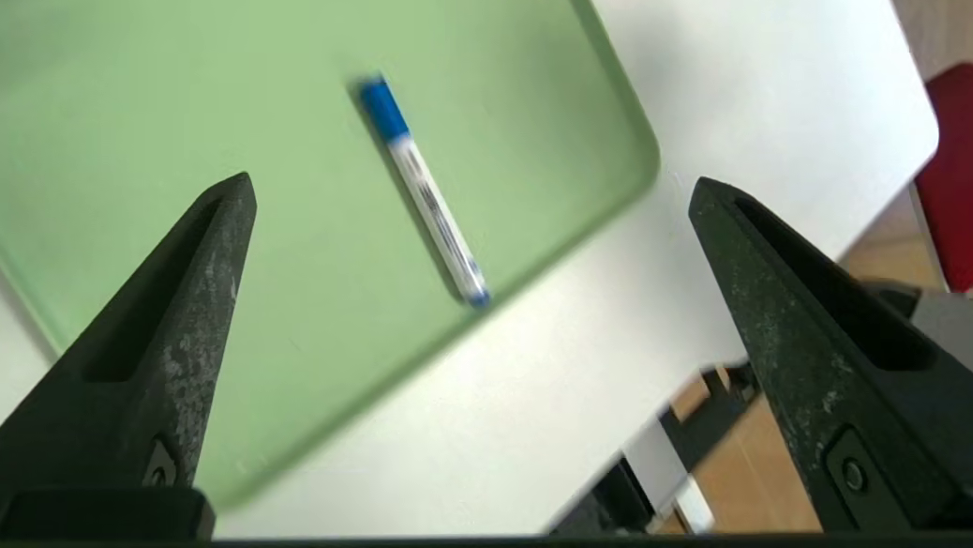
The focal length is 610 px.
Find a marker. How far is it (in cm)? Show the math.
Position in the image: (423, 190)
Opposite edges: (366, 79), (480, 306)
Span in the image = sqrt((480 - 366)^2 + (306 - 79)^2) = 254 px
Real span: about 14.6 cm
Distance = focal length * real span / span in the image = 610 * 14.6 / 254 = 35.1 cm
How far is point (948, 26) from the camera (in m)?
2.11
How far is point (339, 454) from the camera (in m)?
0.33
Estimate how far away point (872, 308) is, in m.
0.09
